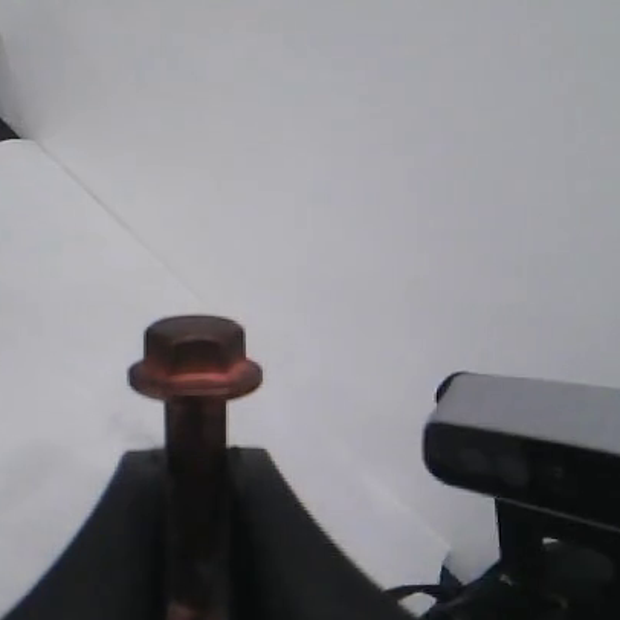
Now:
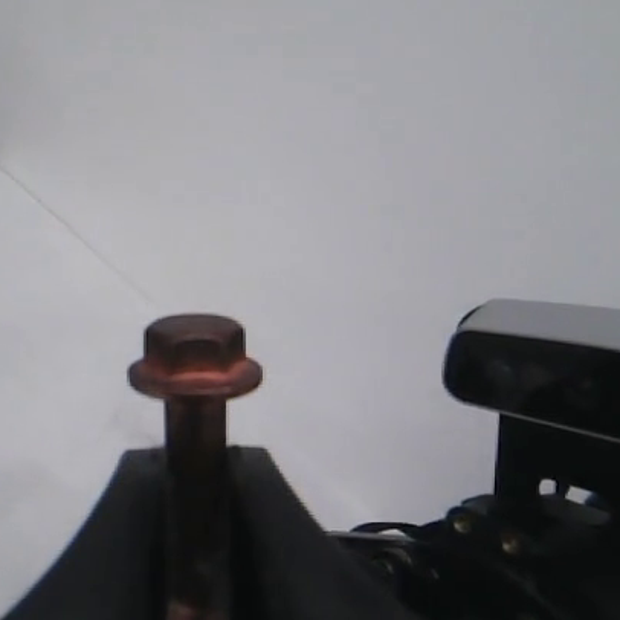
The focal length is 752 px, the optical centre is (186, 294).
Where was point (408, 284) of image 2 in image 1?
[448, 279]
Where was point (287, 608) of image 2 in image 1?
on the gripper
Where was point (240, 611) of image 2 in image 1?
on the gripper
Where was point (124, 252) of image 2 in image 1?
[160, 237]
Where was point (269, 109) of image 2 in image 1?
[313, 96]
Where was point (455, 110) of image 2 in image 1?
[505, 102]
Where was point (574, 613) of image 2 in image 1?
moved
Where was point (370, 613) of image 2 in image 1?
on the gripper
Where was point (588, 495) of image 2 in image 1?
moved
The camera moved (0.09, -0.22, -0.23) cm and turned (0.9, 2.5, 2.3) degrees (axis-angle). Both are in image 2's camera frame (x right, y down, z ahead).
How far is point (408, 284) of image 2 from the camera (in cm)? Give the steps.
Match in image 1: (448, 279)
Lens distortion: small
Without the rotation = (448, 279) rotated by (-0.9, -2.5, -2.3) degrees = (411, 281)
Parallax in x = 411 - 408 = 3 px, too small to triangulate
Depth ≈ 57.9 cm
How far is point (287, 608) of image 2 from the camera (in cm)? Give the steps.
Match in image 1: it moves with the camera, so can't triangulate
Depth ≈ 7.4 cm
